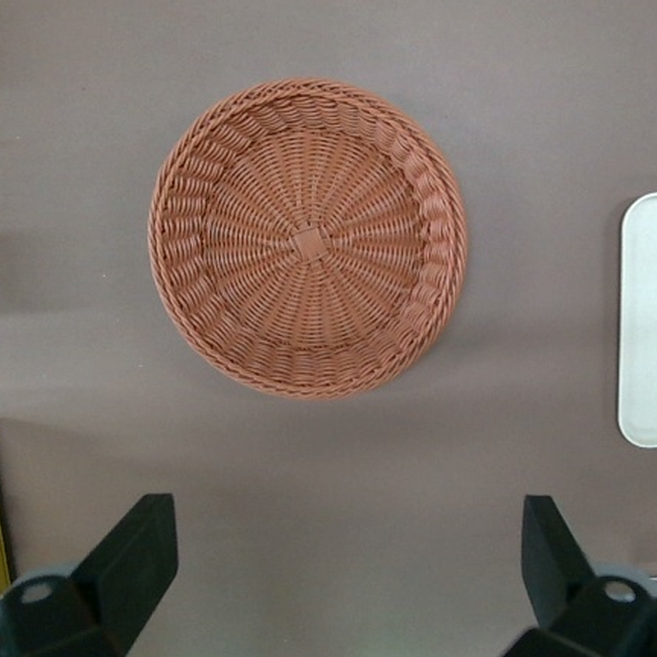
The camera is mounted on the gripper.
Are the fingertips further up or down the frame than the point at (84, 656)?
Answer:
Up.
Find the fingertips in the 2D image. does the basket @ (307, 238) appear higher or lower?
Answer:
Higher.
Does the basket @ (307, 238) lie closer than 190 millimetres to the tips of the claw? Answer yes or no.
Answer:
No.
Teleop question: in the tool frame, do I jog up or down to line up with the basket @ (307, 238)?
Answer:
Up.
